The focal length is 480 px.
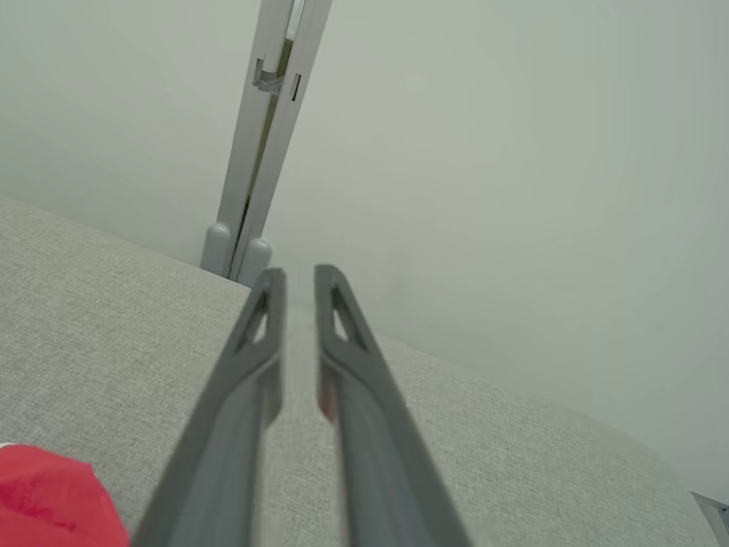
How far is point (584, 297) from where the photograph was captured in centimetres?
73.8

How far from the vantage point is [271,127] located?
648mm

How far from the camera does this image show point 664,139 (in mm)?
606

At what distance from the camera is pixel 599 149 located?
0.62 m

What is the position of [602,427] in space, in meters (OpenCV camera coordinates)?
(0.234, 0.152, 0.533)

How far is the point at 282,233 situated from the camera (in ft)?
2.42

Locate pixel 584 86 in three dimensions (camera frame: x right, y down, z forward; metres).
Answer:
(0.249, -0.214, 0.582)

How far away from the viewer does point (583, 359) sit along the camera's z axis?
79.9 centimetres

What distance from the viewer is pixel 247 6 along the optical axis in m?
0.56

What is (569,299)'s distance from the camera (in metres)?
0.74

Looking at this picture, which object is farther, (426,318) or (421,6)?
(426,318)

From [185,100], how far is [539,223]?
50.7 cm

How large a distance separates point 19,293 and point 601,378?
0.80m

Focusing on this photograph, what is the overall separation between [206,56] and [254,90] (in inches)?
3.04

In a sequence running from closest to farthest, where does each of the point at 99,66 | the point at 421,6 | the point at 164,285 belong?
the point at 164,285, the point at 421,6, the point at 99,66

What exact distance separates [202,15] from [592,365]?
0.75 m

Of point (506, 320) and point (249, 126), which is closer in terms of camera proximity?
point (249, 126)
